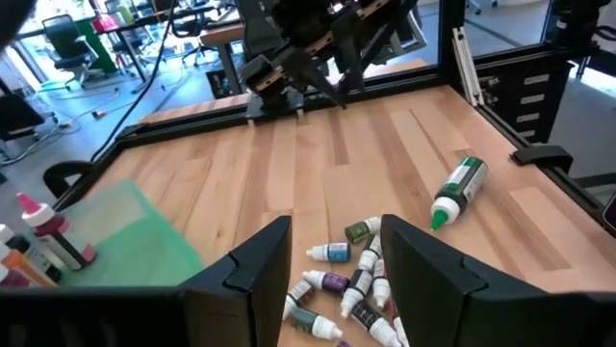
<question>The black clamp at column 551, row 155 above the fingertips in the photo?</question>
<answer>yes</answer>
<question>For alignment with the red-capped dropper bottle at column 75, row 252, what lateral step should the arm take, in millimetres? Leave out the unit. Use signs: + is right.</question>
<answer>-315</answer>
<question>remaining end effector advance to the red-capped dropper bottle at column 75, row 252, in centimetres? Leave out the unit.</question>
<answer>24.4</answer>
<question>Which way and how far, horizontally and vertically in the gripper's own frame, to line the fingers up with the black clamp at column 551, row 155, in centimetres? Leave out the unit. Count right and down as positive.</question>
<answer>+29.5, +5.4</answer>
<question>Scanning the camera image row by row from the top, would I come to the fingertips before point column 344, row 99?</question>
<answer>no</answer>
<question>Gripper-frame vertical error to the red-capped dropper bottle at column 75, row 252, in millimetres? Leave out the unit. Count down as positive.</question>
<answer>+173</answer>
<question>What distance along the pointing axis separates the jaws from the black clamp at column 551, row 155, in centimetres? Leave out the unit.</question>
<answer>28.2</answer>
